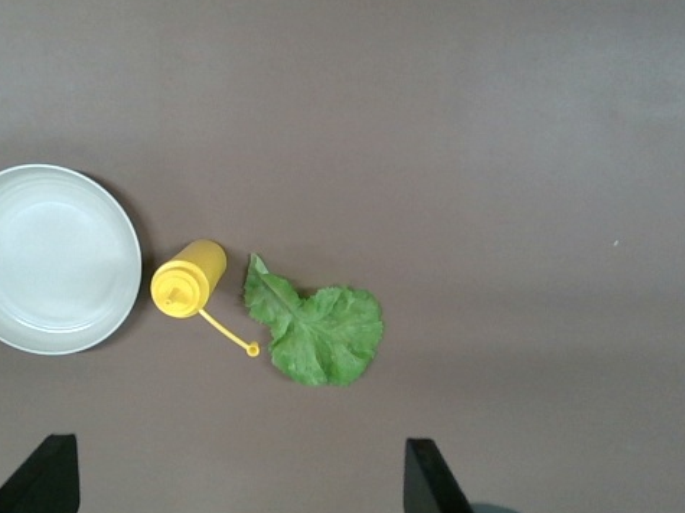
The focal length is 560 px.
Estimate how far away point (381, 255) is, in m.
0.582
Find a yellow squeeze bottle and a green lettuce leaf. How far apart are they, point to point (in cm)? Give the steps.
Yellow squeeze bottle: at (185, 283), depth ~ 43.7 cm
Green lettuce leaf: at (326, 333), depth ~ 58.1 cm
Offset in the image plane ~ 13.6 cm
Depth offset = 58.1 - 43.7 = 14.4 cm
Distance = sqrt(offset in the image plane**2 + depth offset**2) = sqrt(13.6**2 + 14.4**2) = 19.8 cm
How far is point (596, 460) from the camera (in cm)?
61.5
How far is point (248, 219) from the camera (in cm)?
57.8
